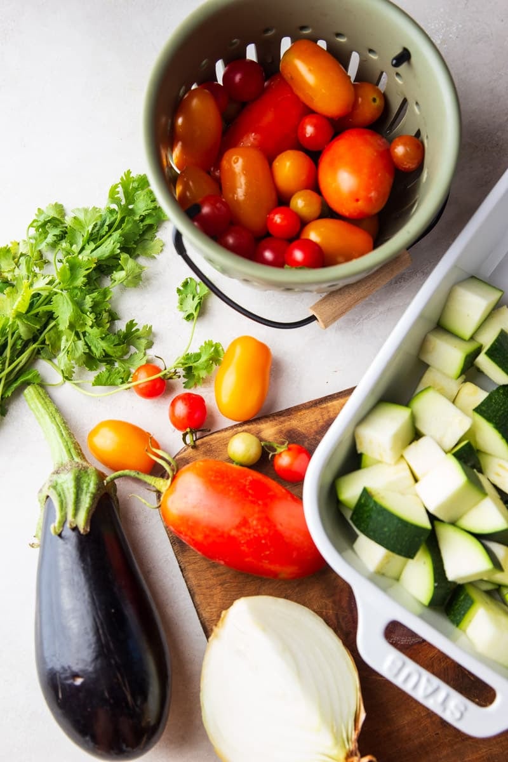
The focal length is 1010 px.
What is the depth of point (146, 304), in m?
0.66
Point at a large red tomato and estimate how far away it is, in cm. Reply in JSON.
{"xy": [356, 173], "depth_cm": 56.7}
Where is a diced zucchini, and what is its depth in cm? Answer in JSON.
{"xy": [392, 521], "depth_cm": 54.5}
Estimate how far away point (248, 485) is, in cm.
59.4
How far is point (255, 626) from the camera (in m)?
0.58
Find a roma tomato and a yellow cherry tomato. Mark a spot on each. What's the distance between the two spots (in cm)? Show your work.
Roma tomato: at (240, 521), depth ≈ 58.6 cm
Yellow cherry tomato: at (243, 378), depth ≈ 61.8 cm
Offset across the image ≈ 8.2 cm
Depth offset = 61.8 − 58.6 = 3.2 cm
Distance = √(offset across the image² + depth offset²) = √(8.2² + 3.2²) = 8.8 cm
